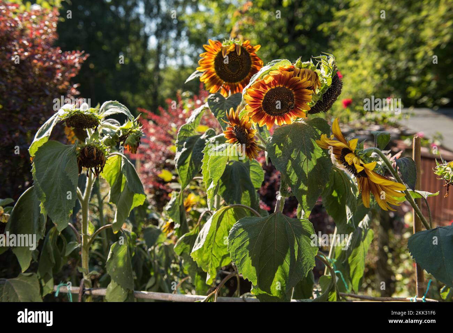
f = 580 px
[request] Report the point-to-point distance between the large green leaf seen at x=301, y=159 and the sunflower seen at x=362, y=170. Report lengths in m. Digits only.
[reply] 0.15
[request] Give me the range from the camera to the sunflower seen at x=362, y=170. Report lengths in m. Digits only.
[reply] 1.34
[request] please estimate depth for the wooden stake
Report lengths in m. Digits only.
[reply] 1.49
